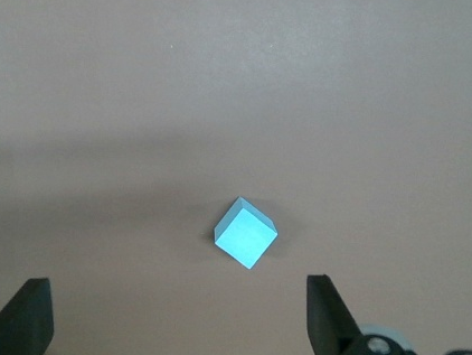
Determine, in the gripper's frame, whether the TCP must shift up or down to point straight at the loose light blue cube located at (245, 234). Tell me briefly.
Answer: The gripper should go down.
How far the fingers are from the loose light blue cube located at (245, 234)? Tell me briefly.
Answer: Estimated at 41 centimeters.
